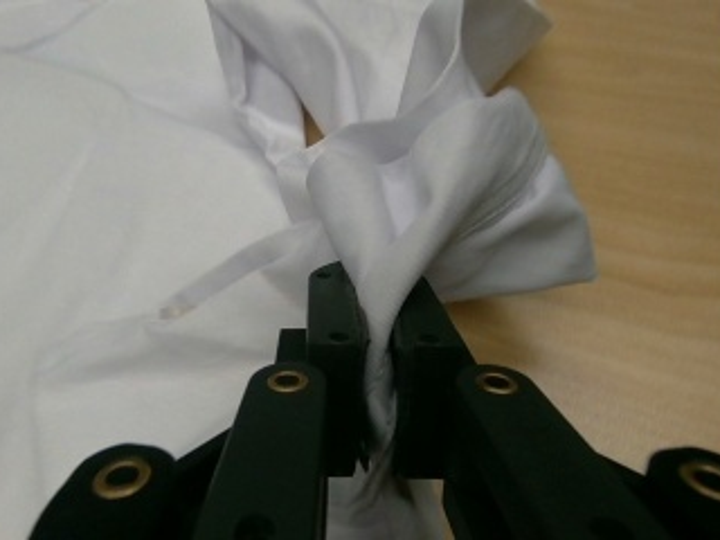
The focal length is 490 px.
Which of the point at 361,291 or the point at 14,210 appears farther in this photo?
the point at 14,210

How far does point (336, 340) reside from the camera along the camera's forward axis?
0.080 m

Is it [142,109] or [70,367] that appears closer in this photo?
[70,367]

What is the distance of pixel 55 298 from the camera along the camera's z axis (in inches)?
6.73

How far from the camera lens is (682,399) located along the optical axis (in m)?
0.149

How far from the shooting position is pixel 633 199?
0.195 m

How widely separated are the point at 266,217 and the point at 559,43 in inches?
6.99

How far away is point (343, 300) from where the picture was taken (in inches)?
3.62

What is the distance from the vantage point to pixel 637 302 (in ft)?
0.552

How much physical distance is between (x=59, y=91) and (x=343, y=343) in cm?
24.8

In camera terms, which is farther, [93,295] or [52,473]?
[93,295]

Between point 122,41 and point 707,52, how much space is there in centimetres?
30.1

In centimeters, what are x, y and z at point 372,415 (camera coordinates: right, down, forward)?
(0.2, 2.5, 8.6)

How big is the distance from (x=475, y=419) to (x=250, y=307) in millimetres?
116

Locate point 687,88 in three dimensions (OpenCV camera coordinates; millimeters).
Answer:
(147, -82, 231)

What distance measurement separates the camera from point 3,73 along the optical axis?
25.1 centimetres

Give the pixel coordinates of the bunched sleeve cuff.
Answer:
(430, 212)

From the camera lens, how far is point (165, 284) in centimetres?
17.5
